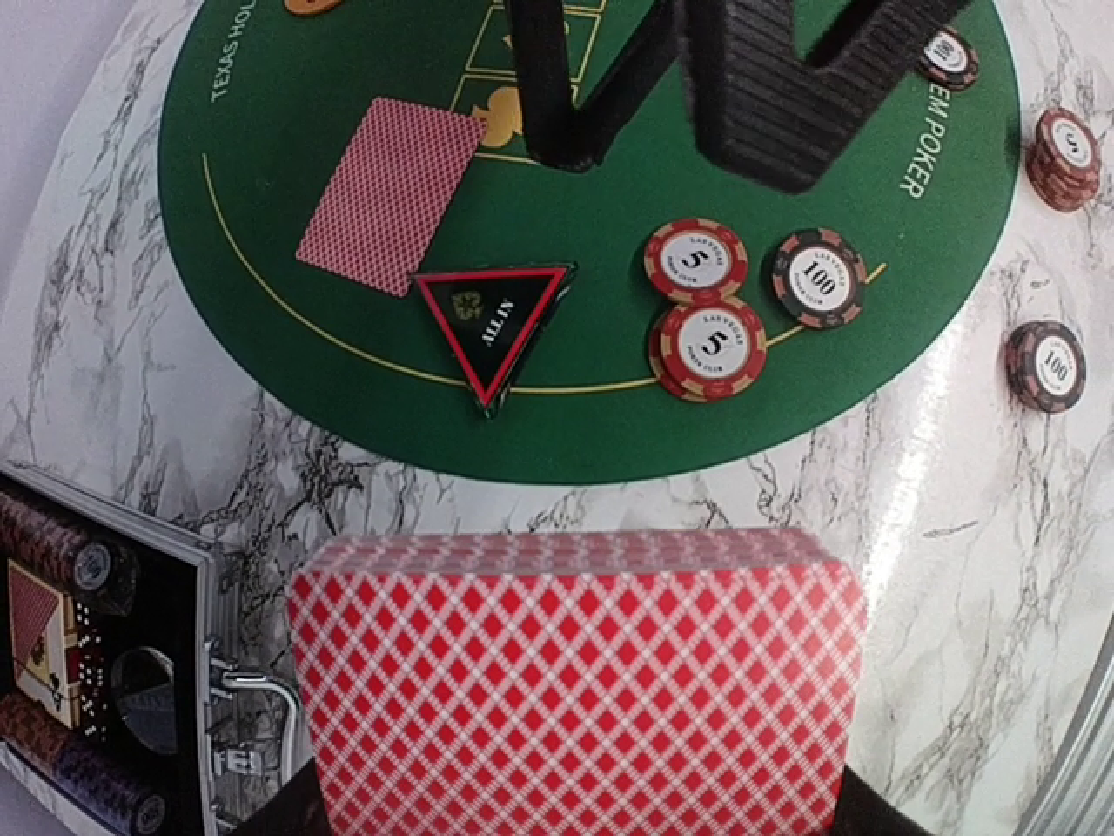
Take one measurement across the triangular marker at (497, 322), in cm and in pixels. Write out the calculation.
Real span ≈ 4.8 cm
Opposite edges: (493, 269), (503, 390)
Span in the image = sqrt((503 - 493)^2 + (390 - 269)^2) = 121 px
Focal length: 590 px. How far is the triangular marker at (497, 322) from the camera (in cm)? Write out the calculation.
Depth = focal length * real span / span in the image = 590 * 4.8 / 121 = 23.4 cm
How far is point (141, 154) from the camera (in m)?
0.264
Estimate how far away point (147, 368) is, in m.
0.256
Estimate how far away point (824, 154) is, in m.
0.061
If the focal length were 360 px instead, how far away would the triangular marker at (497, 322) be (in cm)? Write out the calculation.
Depth = focal length * real span / span in the image = 360 * 4.8 / 121 = 14.3 cm
